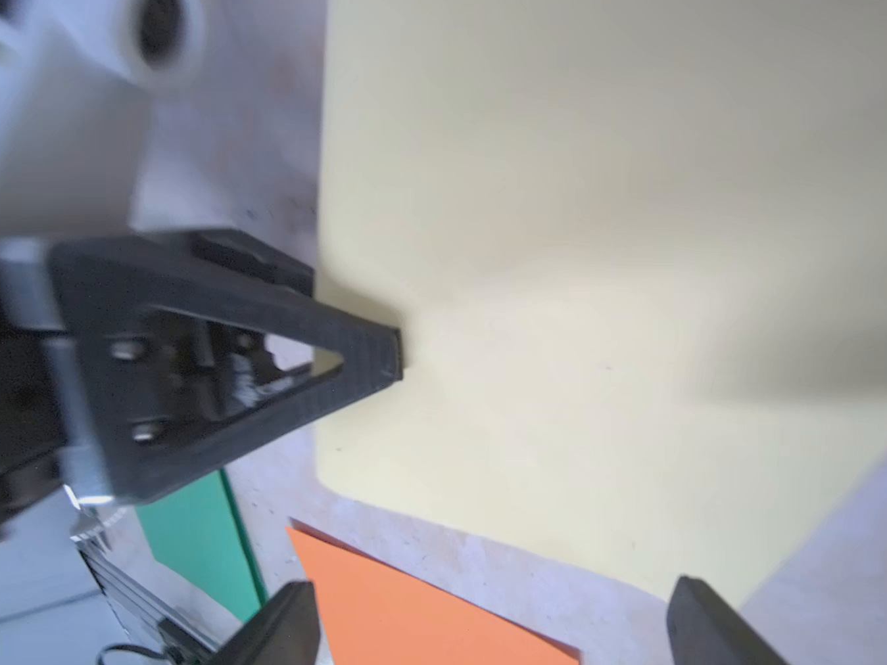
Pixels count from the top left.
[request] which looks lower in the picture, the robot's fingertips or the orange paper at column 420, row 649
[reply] the orange paper at column 420, row 649
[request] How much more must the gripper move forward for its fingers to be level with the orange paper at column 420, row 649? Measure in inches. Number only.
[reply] 3.5
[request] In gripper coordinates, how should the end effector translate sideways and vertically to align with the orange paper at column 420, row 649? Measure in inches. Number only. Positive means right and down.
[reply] [-1.8, 6.9]
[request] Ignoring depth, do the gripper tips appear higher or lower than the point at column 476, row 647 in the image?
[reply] higher
